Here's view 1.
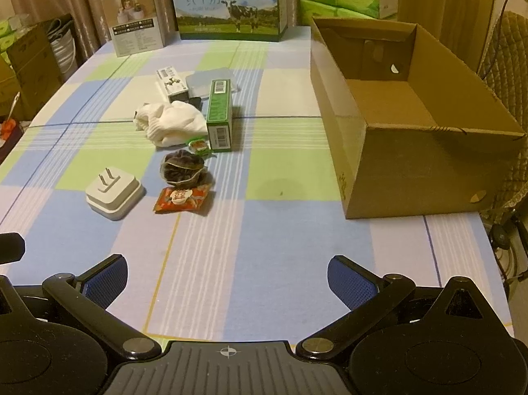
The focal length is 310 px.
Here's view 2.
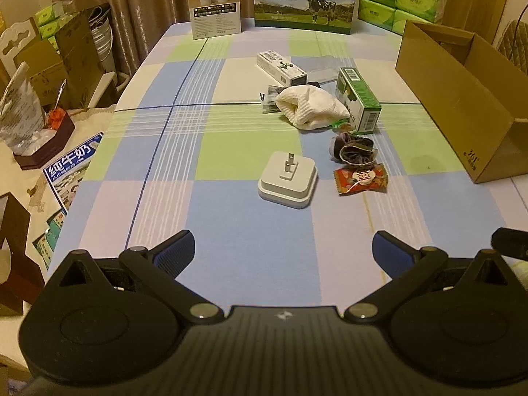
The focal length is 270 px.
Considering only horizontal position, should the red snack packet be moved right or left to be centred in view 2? left
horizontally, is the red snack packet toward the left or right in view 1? left
